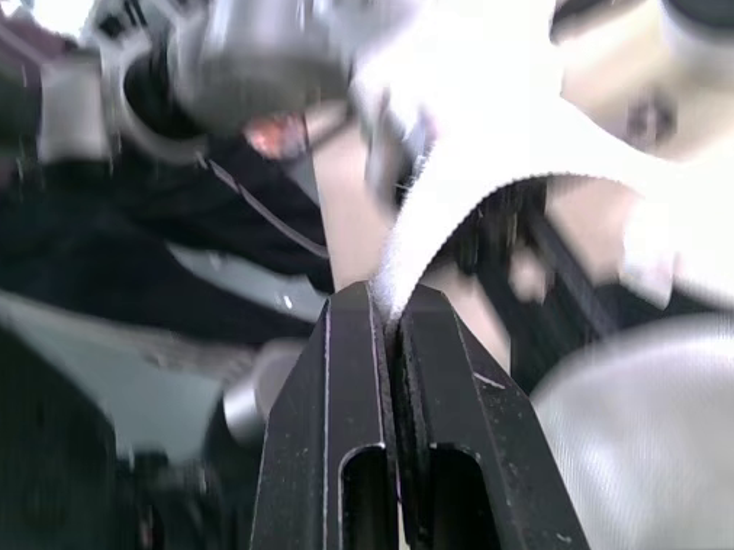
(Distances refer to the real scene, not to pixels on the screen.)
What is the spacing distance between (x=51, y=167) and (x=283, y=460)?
0.279 metres

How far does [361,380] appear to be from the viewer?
68 millimetres

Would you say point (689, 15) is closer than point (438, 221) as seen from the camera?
No

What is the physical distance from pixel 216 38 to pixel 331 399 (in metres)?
0.212

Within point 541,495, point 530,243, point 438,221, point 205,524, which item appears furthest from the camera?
point 205,524

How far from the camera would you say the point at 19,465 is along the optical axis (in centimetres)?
21.4

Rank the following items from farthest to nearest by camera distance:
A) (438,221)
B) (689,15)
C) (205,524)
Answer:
1. (205,524)
2. (689,15)
3. (438,221)

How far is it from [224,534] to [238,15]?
28.5cm

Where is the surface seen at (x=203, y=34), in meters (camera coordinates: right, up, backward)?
(-0.072, 0.106, -0.241)

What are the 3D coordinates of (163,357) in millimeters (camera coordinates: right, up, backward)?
(-285, -115, -785)

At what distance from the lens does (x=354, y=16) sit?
0.201 metres

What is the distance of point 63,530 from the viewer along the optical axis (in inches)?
8.98

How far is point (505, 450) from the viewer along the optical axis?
0.202ft

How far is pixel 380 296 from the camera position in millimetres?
83

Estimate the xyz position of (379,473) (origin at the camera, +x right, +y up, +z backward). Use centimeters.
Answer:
(0.1, -2.1, -6.1)

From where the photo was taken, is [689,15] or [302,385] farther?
[689,15]

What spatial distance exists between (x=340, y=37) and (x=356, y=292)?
0.150 m

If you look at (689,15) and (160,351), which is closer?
(689,15)

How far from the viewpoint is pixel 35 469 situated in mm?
222

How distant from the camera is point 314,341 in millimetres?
77

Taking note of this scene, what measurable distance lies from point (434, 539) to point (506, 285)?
4.29 inches

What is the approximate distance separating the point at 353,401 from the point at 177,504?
0.311 meters

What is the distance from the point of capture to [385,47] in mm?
190
